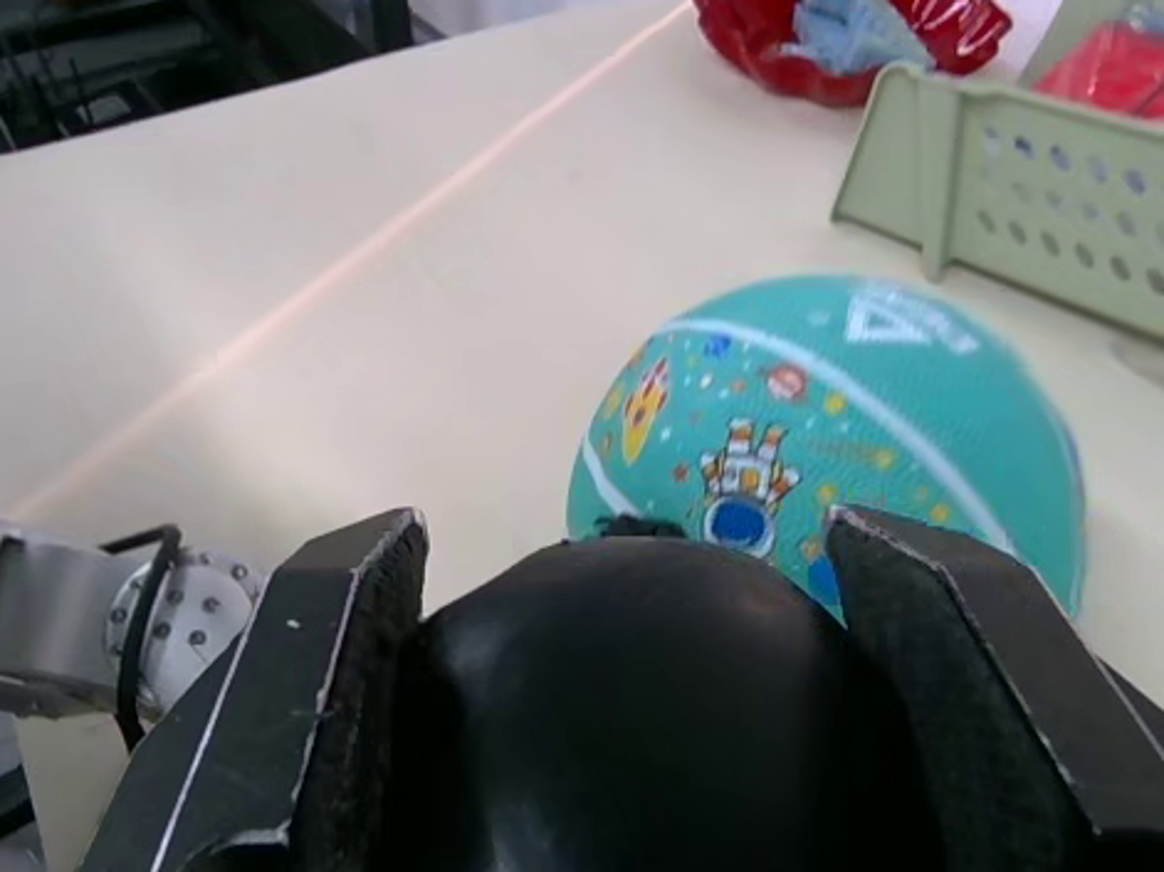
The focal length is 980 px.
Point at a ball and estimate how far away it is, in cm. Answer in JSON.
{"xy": [792, 398], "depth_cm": 28.8}
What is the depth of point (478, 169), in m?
0.67
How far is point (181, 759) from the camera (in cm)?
6.1
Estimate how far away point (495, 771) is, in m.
0.07
